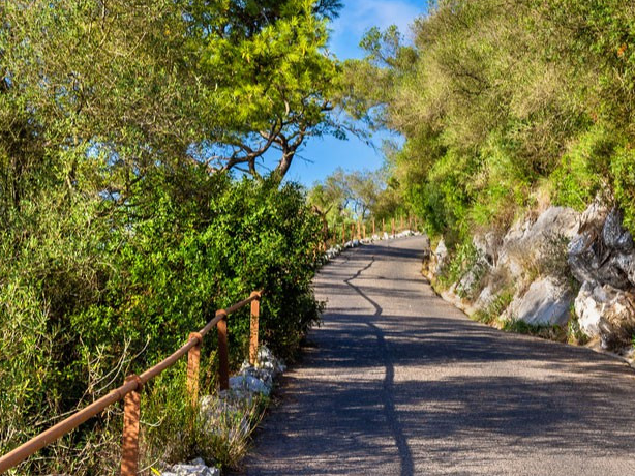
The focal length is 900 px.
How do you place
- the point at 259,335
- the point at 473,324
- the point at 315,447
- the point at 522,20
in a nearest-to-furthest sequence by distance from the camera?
the point at 315,447 < the point at 259,335 < the point at 522,20 < the point at 473,324

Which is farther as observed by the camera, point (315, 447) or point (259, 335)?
point (259, 335)

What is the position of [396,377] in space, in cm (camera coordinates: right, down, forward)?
(109, 189, 1251)

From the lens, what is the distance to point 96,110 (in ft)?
34.0

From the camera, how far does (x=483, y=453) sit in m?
8.50

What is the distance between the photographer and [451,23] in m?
28.3

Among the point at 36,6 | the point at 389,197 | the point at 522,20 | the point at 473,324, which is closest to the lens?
the point at 36,6

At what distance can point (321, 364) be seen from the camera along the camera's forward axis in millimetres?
13849

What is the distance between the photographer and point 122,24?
36.3 feet

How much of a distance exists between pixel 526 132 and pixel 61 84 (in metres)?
11.8

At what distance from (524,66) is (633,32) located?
4.32m

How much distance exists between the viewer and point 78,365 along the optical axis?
9.00 m

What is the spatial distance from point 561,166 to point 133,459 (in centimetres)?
1424

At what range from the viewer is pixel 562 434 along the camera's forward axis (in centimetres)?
946

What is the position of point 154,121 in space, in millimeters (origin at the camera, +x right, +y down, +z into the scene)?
(-1920, -1385, 10767)

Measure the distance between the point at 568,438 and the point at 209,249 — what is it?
200 inches

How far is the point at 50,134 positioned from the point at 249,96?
35.7 feet

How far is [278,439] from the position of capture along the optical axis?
909cm

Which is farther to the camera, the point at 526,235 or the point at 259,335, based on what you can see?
the point at 526,235

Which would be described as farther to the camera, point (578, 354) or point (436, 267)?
point (436, 267)

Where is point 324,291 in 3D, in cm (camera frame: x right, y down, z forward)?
(22, 153, 2662)

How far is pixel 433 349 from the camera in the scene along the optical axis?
1535cm

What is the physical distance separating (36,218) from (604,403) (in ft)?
22.9
